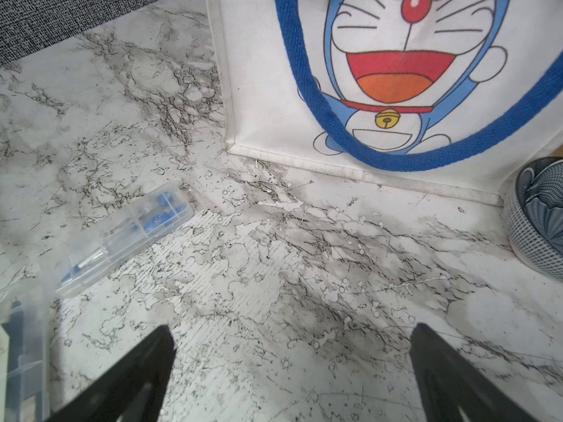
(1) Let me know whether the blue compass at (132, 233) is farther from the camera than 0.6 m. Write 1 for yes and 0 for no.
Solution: 0
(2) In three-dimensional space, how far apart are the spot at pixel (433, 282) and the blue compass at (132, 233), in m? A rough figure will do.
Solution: 0.28 m
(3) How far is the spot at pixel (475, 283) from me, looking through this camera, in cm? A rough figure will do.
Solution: Its depth is about 22 cm.
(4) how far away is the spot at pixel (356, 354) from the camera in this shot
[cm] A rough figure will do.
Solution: Somewhere near 19 cm.
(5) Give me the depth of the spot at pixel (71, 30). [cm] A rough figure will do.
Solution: It's 49 cm away.
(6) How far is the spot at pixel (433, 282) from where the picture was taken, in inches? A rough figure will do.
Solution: Roughly 9 in from the viewpoint.
